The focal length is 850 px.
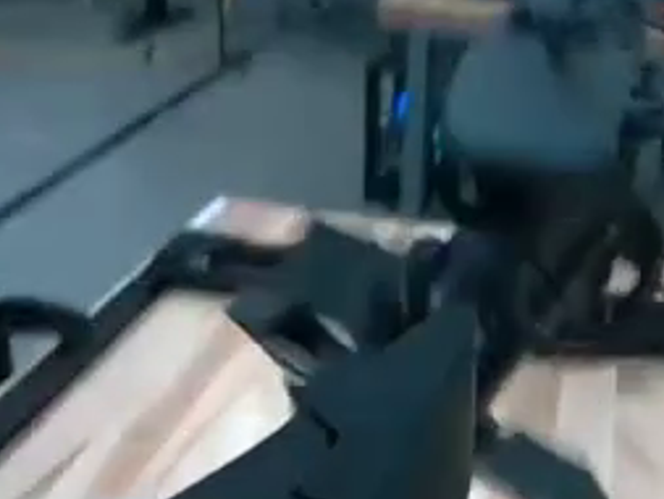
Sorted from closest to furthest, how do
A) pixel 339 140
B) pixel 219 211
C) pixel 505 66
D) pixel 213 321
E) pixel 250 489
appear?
pixel 250 489
pixel 505 66
pixel 213 321
pixel 219 211
pixel 339 140

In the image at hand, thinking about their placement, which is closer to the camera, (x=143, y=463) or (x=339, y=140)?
(x=143, y=463)

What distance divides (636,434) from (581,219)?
1.256 ft

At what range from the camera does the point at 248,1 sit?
5.08 metres

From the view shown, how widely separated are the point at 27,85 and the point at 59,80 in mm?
123

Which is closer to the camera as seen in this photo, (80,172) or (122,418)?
(122,418)

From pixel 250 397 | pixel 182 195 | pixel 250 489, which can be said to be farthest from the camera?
pixel 182 195

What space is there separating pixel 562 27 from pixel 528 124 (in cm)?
4.3

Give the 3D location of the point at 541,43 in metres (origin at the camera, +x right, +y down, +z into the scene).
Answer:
(0.072, -0.071, 0.283)

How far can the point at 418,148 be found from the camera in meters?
2.26

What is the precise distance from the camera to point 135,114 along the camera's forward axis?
11.808 feet

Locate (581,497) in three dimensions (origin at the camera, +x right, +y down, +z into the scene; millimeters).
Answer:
(79, 79, 263)

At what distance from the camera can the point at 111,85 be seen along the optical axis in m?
3.89

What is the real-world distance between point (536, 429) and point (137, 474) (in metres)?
0.27

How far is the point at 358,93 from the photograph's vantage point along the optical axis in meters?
3.87

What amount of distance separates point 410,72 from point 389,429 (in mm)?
2122

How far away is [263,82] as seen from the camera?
13.002 ft

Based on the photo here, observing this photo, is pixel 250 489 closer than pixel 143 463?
Yes

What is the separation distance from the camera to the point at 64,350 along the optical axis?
0.70 meters

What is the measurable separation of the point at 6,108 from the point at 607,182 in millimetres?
3666

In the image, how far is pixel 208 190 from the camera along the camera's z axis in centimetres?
295.6

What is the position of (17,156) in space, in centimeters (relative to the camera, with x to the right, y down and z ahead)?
(-105.4, -33.0, 321.5)

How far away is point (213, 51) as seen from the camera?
4429 millimetres
